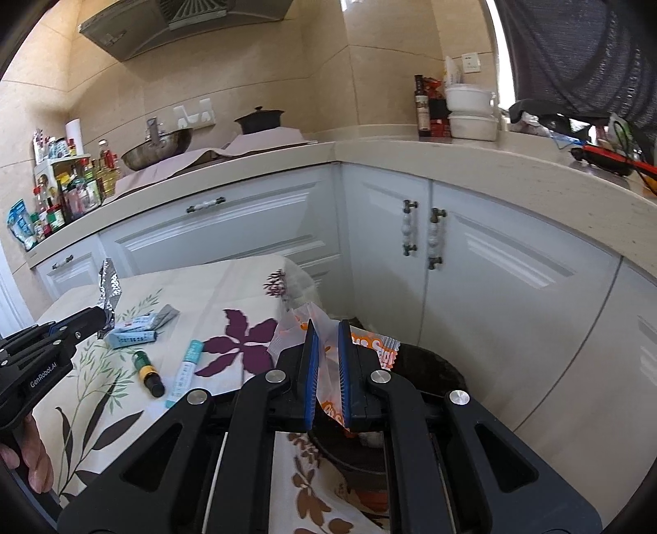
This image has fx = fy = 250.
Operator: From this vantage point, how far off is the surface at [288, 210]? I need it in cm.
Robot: 74.7 centimeters or so.
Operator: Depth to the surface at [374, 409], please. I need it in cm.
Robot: Its depth is about 6.8 centimeters.
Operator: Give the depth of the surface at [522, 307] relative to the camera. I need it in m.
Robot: Approximately 0.281 meters.
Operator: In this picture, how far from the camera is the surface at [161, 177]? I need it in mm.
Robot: Its depth is about 596 millimeters.
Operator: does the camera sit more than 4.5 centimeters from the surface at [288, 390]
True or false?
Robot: True
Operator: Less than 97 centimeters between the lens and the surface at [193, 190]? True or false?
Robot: True
